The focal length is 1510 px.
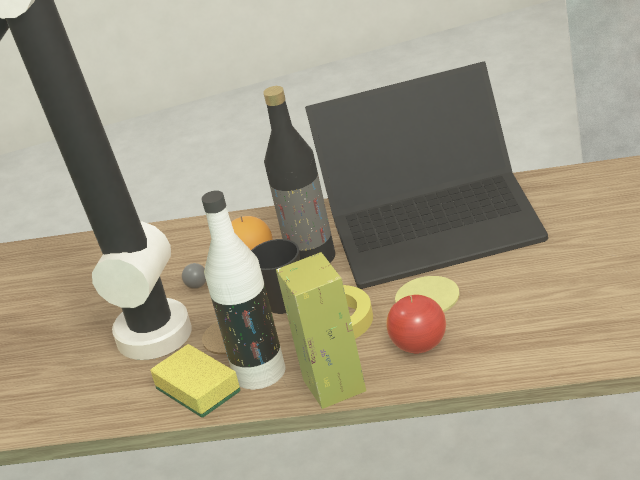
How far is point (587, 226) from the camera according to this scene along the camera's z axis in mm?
2310

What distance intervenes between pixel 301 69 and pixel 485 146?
215.8 centimetres

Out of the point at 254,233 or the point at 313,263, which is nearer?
the point at 313,263

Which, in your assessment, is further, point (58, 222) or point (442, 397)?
point (58, 222)

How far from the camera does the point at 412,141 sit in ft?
8.02

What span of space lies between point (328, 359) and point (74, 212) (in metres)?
2.20

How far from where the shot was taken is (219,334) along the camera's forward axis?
225.0cm

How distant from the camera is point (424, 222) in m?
2.38

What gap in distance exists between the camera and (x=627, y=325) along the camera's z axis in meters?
2.10

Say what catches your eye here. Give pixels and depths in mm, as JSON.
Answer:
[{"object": "laptop", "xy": [420, 176], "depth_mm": 2448}, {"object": "box", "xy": [321, 329], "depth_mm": 2003}]

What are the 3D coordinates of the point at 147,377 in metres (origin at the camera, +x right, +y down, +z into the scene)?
(-0.251, 0.200, 2.202)

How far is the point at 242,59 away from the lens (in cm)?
449.3

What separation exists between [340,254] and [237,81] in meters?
2.23

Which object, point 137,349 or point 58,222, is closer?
point 137,349

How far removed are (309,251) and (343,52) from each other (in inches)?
90.80

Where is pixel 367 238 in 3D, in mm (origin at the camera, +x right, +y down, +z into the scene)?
(75, -2, 2372)

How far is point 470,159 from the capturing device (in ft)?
8.04

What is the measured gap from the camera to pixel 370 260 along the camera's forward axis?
232.2 cm
